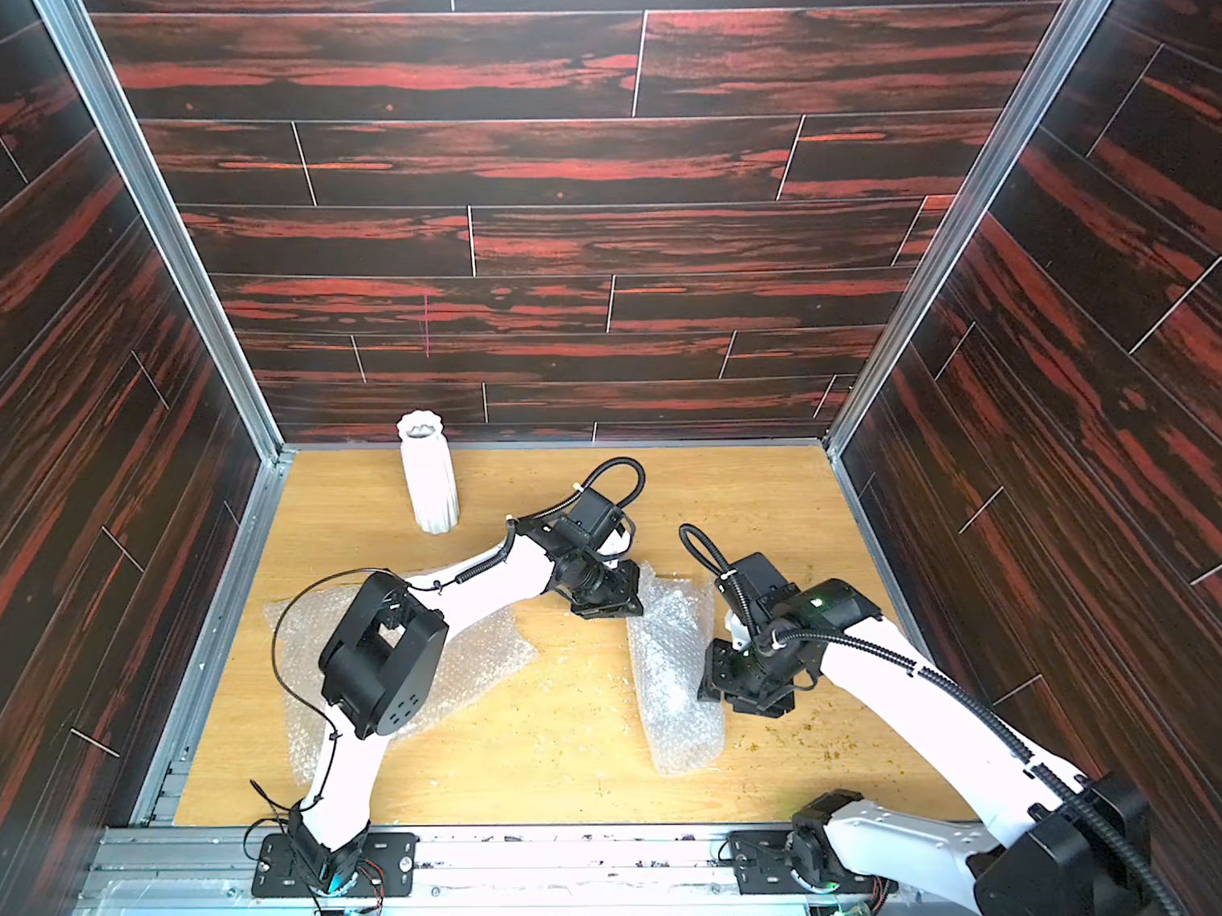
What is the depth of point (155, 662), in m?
0.889
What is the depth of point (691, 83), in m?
0.746
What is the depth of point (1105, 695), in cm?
68.0
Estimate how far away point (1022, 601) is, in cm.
78.9
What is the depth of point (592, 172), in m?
0.827
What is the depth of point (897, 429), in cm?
105.8
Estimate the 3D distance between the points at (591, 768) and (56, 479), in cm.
77.5
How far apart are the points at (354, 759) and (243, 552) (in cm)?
66.6
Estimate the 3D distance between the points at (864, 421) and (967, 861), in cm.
89.2
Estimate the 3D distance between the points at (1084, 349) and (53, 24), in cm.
127.7
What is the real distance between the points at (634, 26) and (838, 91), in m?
0.281
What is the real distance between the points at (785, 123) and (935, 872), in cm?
87.6
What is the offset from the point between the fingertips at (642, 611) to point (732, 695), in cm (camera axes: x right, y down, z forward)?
6.7, 6.1, -19.1
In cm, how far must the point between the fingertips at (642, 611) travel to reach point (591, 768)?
23.2
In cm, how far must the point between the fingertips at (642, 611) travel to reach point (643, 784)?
23.5
